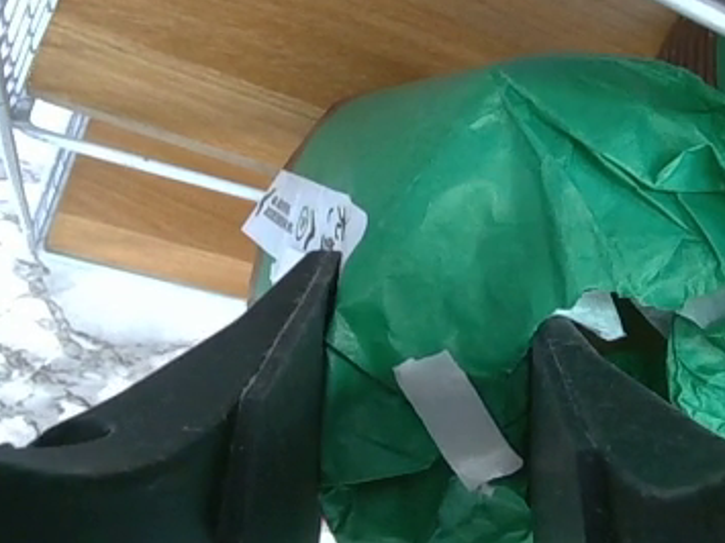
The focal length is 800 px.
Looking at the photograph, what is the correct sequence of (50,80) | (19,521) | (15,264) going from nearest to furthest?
(19,521), (50,80), (15,264)

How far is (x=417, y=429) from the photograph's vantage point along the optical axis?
12.0 cm

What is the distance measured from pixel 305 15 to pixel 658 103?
0.140 m

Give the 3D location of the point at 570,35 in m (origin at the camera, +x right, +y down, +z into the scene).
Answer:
(0.072, -0.082, 0.266)

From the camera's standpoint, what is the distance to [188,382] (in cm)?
9.2

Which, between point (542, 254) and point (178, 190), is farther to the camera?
point (178, 190)

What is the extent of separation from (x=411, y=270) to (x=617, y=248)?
0.032 metres

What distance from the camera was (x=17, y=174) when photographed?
27.0 centimetres

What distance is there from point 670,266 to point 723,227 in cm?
1.1

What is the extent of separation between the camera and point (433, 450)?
121 mm

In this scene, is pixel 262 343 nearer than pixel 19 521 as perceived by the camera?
No

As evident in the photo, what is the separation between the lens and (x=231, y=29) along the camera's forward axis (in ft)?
0.759

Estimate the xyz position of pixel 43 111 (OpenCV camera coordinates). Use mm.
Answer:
(-85, -44, 226)

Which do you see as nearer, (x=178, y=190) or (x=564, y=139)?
(x=564, y=139)

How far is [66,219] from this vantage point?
1.439 ft

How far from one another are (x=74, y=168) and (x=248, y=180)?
24.0 cm

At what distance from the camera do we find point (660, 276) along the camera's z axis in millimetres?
122

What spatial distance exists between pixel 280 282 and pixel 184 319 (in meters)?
0.354

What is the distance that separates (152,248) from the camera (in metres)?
0.451

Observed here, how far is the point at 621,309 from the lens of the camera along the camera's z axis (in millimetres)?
135

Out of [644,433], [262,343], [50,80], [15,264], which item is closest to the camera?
[644,433]

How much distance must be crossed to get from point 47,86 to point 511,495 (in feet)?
0.533

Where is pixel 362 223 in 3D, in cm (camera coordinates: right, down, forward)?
(0.0, -0.8, 13.0)
